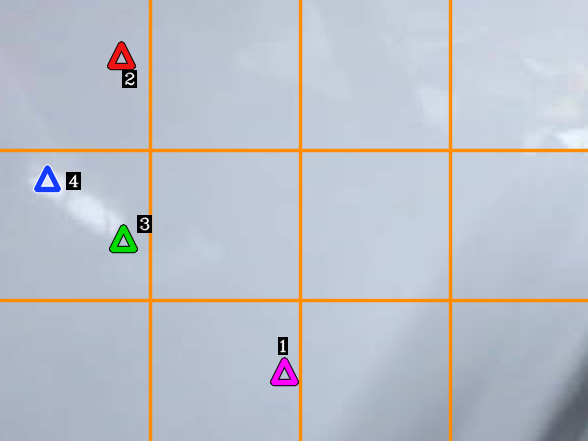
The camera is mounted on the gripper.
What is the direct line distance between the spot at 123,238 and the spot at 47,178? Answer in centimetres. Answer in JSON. {"value_cm": 3.9}
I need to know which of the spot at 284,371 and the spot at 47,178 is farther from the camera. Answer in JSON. {"value": "spot at 284,371"}
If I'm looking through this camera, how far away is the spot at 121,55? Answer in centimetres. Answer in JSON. {"value_cm": 34.7}
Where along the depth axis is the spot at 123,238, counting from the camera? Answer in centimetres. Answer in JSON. {"value_cm": 36.8}
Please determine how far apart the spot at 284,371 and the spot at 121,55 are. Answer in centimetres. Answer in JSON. {"value_cm": 17.2}
